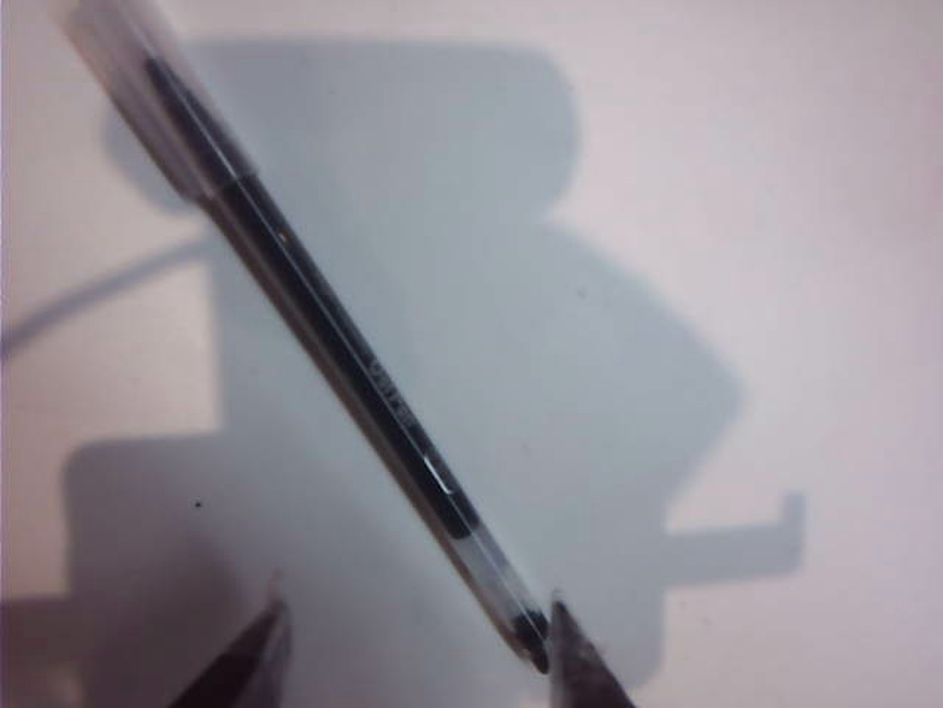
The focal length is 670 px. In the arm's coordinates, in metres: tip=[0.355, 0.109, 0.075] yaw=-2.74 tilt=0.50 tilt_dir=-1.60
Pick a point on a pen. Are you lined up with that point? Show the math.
Pen: at (348, 348)
Where the gripper would land: (392, 512)
Offset right in the picture ~ -0.008 m
Offset up in the picture ~ 0.034 m
Picture right, in the arm's axes = (cos(yaw), sin(yaw)) = (cos(-2.74), sin(-2.74)) = (-0.920, -0.391)
Picture up, in the arm's axes = (-sin(yaw), cos(yaw)) = (0.391, -0.920)
Move = offset right * picture right + offset up * picture up = -0.008 * (-0.920, -0.391) + 0.034 * (0.391, -0.920) = (0.021, -0.028) m
New position = tip + move = (0.355, 0.109) + (0.021, -0.028) = (0.376, 0.081) m
Distance to move = sqrt(0.021**2 + (-0.028)**2) = 0.035 m
Lined up (within 0.02 m)? 0.035 >= 0.02, so no
